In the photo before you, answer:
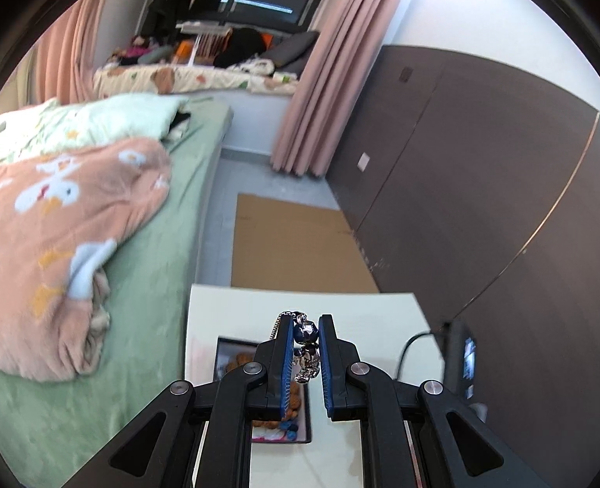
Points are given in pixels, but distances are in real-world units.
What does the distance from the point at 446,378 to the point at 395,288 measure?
2.893ft

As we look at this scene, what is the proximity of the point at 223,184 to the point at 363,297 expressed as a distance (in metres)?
1.22

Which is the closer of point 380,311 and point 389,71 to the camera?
point 380,311

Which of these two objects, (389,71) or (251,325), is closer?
(251,325)

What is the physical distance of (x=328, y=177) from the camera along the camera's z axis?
1.80 meters

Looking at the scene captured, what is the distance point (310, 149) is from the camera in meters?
1.54

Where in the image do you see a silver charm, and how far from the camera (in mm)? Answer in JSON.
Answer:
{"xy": [307, 349], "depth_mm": 112}

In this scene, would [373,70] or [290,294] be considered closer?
[290,294]

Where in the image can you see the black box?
(264, 437)

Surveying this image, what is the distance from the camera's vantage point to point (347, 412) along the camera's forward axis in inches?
2.37

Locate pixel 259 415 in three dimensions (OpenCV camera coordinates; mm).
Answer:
(-13, 54, 61)

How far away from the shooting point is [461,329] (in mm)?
191

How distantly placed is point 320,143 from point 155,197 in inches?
54.13

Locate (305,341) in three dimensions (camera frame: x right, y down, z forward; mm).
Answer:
(2, 48, 111)

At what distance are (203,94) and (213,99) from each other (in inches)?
4.11

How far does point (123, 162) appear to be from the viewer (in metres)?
0.40

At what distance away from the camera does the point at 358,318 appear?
394 mm

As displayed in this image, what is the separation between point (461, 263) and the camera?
69.0cm

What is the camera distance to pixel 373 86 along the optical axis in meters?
1.28
